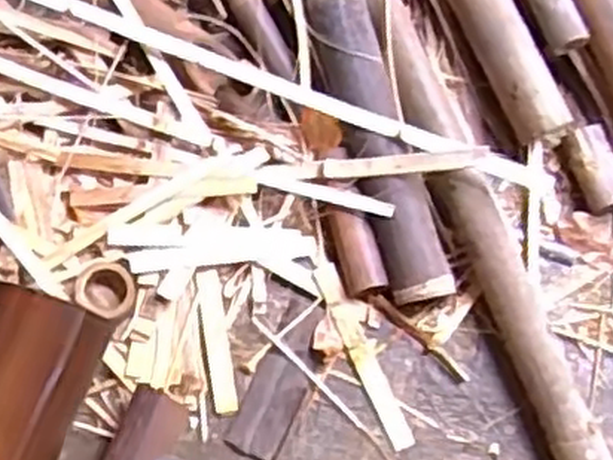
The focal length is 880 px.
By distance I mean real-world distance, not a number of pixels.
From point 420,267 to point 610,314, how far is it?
0.296 m

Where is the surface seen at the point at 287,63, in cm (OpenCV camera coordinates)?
(-3.1, -25.5, 134.5)

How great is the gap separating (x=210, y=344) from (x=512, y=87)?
1.870 feet

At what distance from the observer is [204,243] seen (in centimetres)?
126.2

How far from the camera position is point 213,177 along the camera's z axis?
1286 millimetres

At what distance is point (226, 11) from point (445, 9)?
1.087 feet

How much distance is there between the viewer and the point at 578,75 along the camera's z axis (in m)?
1.341

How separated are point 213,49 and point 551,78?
1.635 ft

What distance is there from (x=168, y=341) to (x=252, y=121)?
13.67 inches

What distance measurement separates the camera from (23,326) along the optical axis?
18.73 inches

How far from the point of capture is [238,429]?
1227 millimetres

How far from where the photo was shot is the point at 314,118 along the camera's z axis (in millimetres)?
1296

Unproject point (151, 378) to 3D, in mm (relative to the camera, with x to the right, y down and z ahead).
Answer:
(-219, 209, 1218)

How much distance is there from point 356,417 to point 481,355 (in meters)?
0.201

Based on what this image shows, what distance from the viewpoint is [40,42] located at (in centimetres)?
130.8

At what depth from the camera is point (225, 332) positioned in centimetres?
125.9

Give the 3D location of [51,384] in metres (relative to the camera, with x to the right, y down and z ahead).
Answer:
(-0.142, 0.086, 0.476)

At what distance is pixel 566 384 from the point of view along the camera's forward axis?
4.003ft
